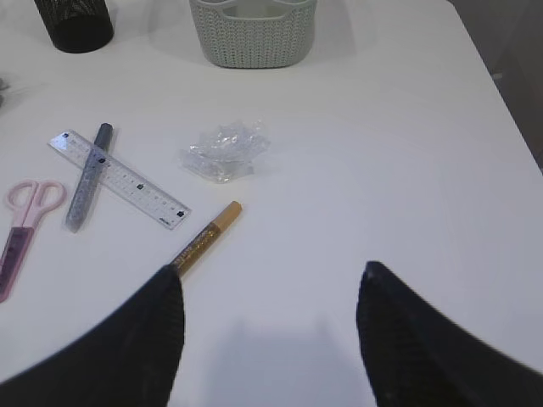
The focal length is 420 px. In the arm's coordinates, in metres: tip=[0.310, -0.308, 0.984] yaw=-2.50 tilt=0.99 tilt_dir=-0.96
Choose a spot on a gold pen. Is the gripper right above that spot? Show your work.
Gold pen: pixel (206, 237)
Spot straight below the gripper: (251, 382)
Offset right in the image ≈ -0.040 m
Offset up in the image ≈ 0.116 m
Image right, in the arm's axes = (cos(yaw), sin(yaw)) = (cos(-2.50), sin(-2.50)) = (-0.801, -0.598)
Image up, in the arm's axes = (-sin(yaw), cos(yaw)) = (0.598, -0.801)
Move = offset right × image right + offset up × image up = -0.040 × (-0.801, -0.598) + 0.116 × (0.598, -0.801) = (0.101, -0.069) m
Target = tip + move = (0.310, -0.308) + (0.101, -0.069) = (0.411, -0.377) m
Length of the move = √(0.101² + (-0.069)²) = 0.122 m
Lined up (within 0.02 m)? 0.122 ≥ 0.02, so no
